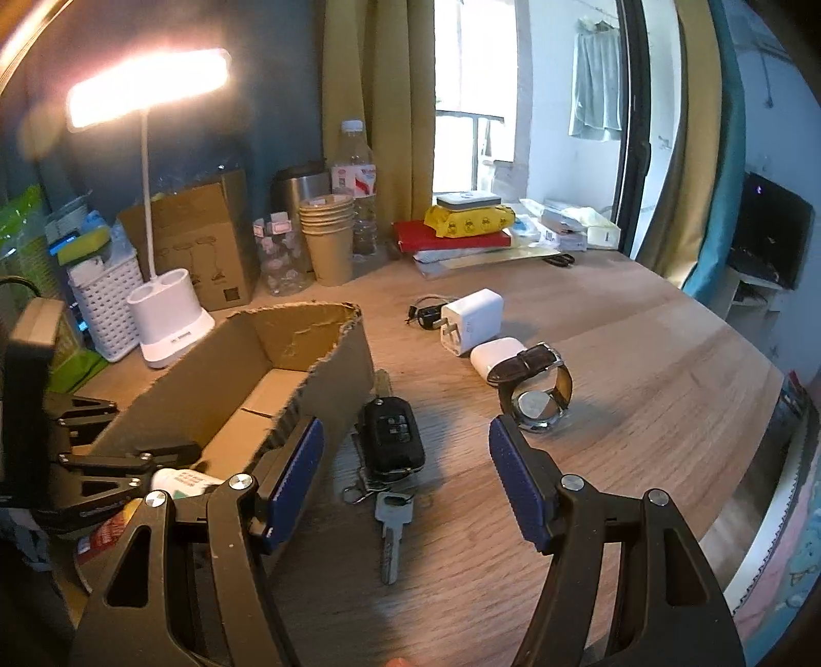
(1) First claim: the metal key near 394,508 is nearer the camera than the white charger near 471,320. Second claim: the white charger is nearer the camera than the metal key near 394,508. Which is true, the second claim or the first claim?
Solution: the first claim
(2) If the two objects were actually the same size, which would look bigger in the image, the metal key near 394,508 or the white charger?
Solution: the metal key
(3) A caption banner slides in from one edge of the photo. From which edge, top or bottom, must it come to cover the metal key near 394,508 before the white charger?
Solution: bottom
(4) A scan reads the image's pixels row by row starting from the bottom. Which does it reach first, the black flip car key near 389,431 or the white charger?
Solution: the black flip car key
